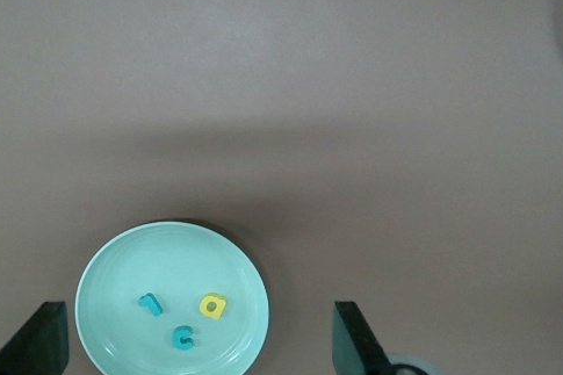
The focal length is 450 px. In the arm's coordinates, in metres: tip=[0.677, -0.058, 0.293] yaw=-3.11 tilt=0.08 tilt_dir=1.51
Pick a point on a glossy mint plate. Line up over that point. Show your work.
Glossy mint plate: at (165, 350)
Spot straight below the gripper: (221, 152)
Offset right in the picture: about -0.066 m
Offset up in the picture: about -0.213 m
Picture right, in the arm's axes = (cos(yaw), sin(yaw)) = (cos(-3.11), sin(-3.11)) = (-1.000, -0.032)
Picture up, in the arm's axes = (-sin(yaw), cos(yaw)) = (0.032, -1.000)
Move = offset right * picture right + offset up * picture up = -0.066 * (-1.000, -0.032) + (-0.213) * (0.032, -1.000) = (0.059, 0.215) m
New position = tip + move = (0.677, -0.058) + (0.059, 0.215) = (0.736, 0.157) m
Length of the move = sqrt(0.059^2 + 0.215^2) = 0.223 m
Already lined up (within 0.02 m)? 0.223 >= 0.02, so no
